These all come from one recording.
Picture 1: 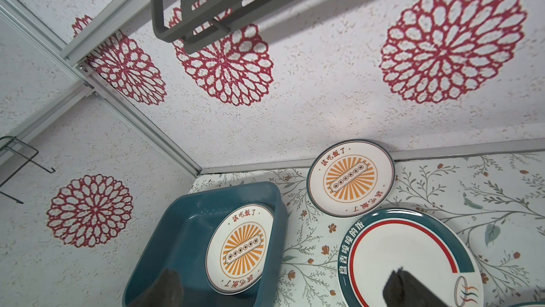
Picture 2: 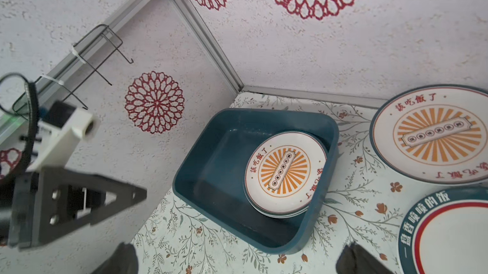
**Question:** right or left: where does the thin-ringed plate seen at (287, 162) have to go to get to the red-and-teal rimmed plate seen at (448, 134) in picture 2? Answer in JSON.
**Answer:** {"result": "right"}

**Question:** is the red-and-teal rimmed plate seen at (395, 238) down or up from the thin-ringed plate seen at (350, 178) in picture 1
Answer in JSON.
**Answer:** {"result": "down"}

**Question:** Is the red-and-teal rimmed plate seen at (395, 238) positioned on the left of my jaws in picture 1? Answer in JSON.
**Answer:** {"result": false}

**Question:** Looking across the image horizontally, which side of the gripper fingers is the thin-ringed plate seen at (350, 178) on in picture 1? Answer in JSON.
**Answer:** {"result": "right"}

